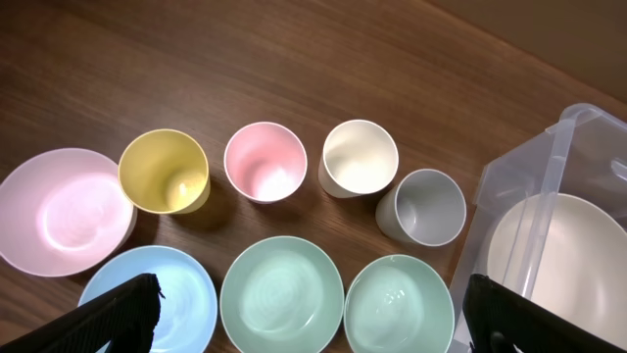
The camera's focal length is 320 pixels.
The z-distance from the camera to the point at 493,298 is 3.2 inches.
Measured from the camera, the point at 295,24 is 17.1 inches away.
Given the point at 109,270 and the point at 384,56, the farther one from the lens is the point at 384,56.
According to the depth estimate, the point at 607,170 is 13.9 inches from the camera.
